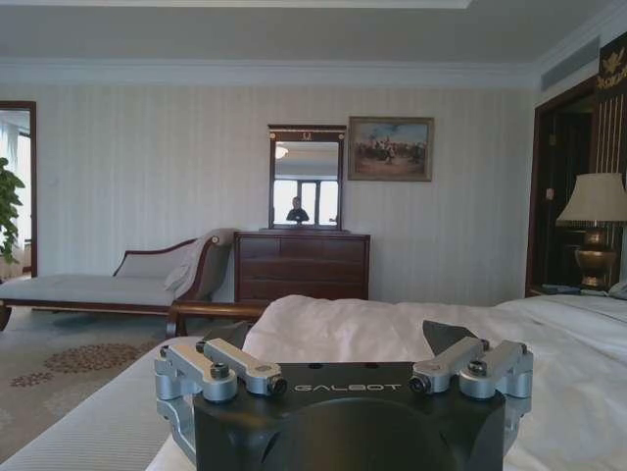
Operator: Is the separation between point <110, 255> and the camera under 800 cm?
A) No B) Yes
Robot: B) Yes
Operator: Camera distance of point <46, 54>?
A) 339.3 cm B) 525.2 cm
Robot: A) 339.3 cm
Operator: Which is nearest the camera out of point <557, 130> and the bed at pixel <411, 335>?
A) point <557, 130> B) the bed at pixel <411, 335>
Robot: B) the bed at pixel <411, 335>
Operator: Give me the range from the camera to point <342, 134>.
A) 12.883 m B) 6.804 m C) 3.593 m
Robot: C) 3.593 m
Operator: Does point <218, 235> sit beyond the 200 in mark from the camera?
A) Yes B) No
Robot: B) No
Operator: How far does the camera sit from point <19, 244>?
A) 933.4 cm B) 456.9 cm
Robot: B) 456.9 cm
